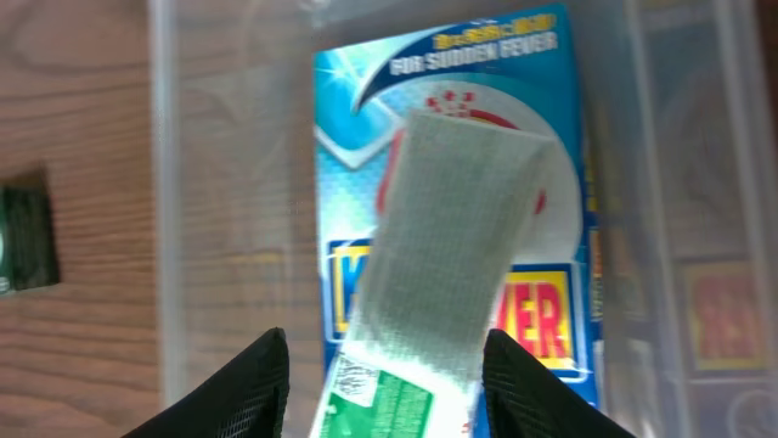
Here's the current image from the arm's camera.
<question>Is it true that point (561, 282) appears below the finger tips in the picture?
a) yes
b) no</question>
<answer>b</answer>
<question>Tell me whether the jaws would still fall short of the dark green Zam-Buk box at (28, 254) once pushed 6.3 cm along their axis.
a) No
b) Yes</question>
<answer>b</answer>
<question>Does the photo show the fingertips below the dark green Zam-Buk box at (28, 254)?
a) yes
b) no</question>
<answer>a</answer>
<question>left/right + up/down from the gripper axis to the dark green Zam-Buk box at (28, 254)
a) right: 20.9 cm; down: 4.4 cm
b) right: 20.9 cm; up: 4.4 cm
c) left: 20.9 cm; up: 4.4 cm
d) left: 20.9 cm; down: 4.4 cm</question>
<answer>d</answer>
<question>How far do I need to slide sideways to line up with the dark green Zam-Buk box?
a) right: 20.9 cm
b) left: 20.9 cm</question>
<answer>b</answer>
